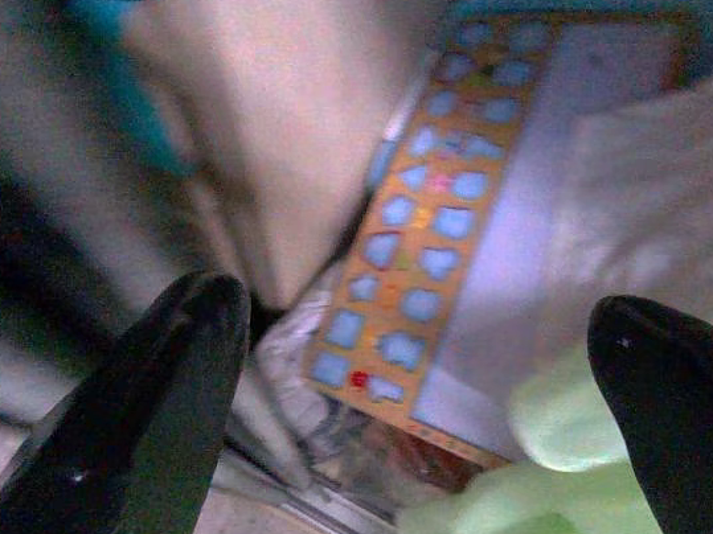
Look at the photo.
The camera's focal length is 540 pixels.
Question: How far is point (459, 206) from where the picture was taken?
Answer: approximately 43.5 cm

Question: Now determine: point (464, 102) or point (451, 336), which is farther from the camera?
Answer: point (464, 102)

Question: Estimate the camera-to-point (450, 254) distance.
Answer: approximately 42.4 cm

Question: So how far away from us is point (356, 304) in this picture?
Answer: approximately 44.8 cm

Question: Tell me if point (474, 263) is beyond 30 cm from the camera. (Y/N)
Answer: Y

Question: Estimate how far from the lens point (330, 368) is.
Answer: approximately 43.8 cm

